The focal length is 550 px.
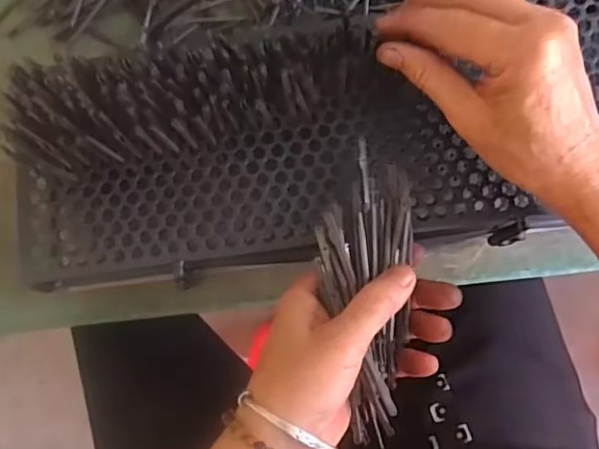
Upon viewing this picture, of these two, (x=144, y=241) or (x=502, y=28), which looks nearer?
(x=502, y=28)

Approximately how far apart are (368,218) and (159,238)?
129 mm

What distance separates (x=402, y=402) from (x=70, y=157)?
1.021ft

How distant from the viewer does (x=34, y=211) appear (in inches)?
13.80

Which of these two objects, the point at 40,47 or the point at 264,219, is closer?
the point at 264,219

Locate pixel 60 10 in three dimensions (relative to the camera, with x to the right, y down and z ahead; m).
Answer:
(-0.196, -0.176, 0.448)

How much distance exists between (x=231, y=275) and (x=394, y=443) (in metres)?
0.182

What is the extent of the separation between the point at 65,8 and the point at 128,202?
0.693 feet

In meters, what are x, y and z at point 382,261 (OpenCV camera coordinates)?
(0.046, 0.021, 0.304)

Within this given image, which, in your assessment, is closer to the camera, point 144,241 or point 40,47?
point 144,241

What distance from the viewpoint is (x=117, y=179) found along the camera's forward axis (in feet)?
1.143

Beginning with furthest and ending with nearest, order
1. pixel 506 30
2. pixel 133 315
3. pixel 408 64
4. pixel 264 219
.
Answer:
pixel 133 315 > pixel 264 219 > pixel 408 64 > pixel 506 30

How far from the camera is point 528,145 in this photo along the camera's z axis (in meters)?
0.260

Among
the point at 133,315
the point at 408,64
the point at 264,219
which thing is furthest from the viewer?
the point at 133,315

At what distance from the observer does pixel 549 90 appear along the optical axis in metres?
0.244

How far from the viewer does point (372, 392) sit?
29.3cm

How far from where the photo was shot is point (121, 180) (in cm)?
34.8

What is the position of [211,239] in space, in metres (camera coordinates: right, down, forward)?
(-0.054, 0.009, 0.334)

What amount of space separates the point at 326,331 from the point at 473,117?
12.9 centimetres

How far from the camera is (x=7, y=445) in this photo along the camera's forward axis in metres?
0.990

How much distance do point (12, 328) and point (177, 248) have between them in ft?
0.621

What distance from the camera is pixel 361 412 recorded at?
0.311 metres

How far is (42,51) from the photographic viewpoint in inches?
17.94
